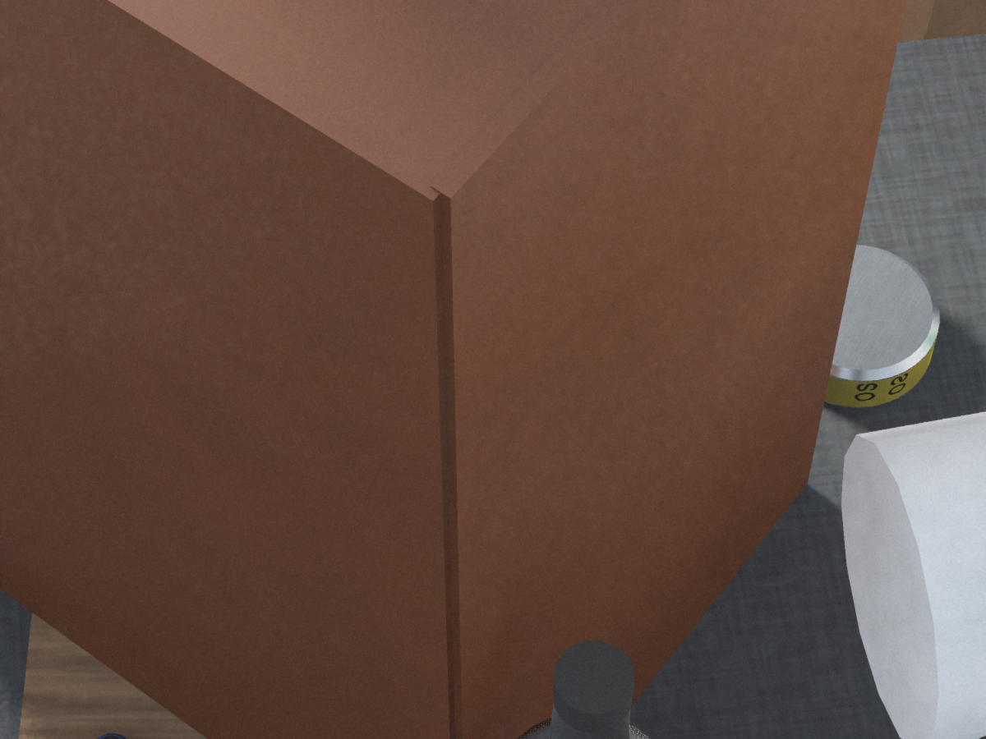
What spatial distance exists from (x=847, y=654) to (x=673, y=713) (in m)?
0.093

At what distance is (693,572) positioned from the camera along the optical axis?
50.17 inches

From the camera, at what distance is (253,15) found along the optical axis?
803 millimetres

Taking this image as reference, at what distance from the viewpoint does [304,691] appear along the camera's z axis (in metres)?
1.161

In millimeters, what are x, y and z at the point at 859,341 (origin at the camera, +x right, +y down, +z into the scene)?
(189, -14, 1388)

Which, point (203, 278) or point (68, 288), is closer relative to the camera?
point (203, 278)

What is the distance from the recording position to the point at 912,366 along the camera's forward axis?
1385 millimetres

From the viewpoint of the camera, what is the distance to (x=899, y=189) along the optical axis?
1482 mm

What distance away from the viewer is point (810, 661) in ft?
4.367

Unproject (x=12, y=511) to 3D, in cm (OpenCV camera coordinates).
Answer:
(-22.2, 6.6, 124.2)

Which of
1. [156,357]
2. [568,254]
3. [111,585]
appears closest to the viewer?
[568,254]

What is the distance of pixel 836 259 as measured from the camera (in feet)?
3.883

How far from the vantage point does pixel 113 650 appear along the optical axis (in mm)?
1301

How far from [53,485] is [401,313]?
1.268 ft

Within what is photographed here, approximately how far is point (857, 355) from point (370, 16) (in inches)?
24.85

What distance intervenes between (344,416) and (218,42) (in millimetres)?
169

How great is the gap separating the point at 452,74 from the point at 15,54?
168mm

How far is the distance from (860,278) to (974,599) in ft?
1.963

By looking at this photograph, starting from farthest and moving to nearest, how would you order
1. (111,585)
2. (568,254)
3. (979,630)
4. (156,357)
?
1. (111,585)
2. (156,357)
3. (568,254)
4. (979,630)

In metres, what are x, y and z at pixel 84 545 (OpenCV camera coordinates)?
(-0.184, 0.079, 1.210)

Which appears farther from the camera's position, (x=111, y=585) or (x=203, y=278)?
(x=111, y=585)

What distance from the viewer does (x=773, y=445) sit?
4.177ft

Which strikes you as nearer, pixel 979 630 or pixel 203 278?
pixel 979 630
